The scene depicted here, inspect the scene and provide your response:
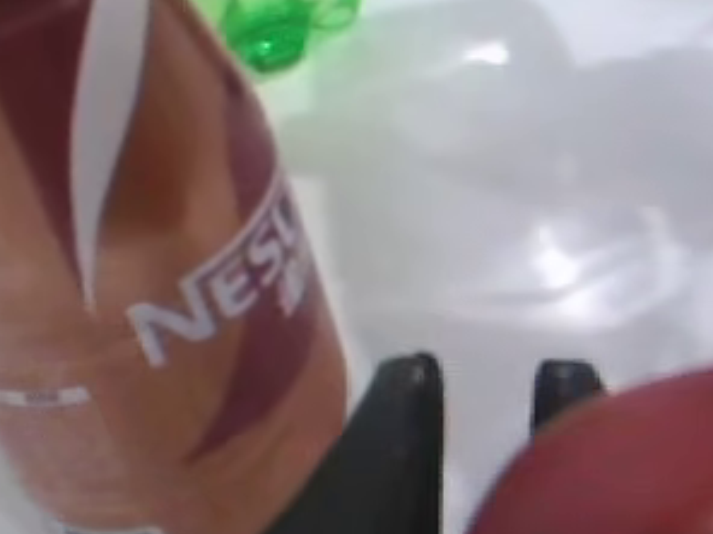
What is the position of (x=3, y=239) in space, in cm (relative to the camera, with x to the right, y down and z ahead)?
(-4.4, -0.4, 15.6)

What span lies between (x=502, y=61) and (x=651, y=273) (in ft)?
0.294

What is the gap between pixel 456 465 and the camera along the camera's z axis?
0.212 meters

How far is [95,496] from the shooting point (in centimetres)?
18.4

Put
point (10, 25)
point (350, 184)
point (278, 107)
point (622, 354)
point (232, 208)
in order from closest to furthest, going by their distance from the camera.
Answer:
1. point (10, 25)
2. point (232, 208)
3. point (622, 354)
4. point (350, 184)
5. point (278, 107)

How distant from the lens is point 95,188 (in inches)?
6.07

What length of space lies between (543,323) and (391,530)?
15.0 cm

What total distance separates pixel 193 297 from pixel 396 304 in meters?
0.084

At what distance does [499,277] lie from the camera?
9.60 inches

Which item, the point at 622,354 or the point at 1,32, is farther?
the point at 622,354

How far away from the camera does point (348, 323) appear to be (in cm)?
24.4

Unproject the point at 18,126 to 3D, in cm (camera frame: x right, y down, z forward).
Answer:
(-4.1, -1.7, 14.8)

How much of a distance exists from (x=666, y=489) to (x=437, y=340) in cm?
16.3

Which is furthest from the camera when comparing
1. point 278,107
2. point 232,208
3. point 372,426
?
point 278,107

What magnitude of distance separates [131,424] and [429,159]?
12.5 centimetres

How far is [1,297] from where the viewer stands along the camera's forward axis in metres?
0.161

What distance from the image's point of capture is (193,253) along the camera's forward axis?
165 mm

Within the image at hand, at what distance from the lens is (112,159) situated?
15.4 cm

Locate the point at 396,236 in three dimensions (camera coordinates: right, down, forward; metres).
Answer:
(0.009, -0.007, 0.261)

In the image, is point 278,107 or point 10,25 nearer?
point 10,25

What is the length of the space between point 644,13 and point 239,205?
176 millimetres

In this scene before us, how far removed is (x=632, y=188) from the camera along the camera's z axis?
0.840 feet

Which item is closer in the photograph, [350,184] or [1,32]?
[1,32]
